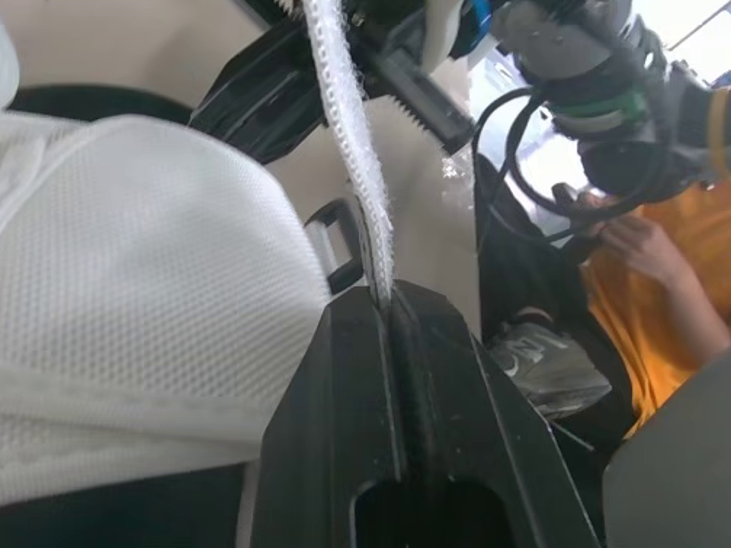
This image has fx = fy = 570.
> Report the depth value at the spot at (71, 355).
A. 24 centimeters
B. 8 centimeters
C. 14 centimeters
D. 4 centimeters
B
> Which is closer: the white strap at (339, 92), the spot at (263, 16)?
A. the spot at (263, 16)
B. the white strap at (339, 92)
B
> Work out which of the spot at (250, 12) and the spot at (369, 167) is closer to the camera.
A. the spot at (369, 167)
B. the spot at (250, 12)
A
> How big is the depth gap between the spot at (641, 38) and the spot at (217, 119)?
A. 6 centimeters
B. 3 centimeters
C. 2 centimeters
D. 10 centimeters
D
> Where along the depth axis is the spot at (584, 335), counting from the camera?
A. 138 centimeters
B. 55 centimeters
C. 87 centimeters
C
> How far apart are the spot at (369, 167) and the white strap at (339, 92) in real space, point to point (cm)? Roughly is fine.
1 centimeter
